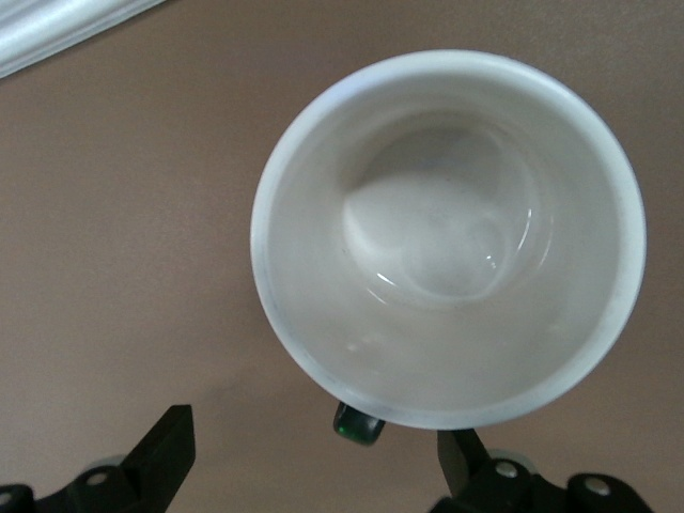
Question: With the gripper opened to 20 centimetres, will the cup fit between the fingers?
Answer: yes

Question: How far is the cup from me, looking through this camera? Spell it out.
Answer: seventeen centimetres

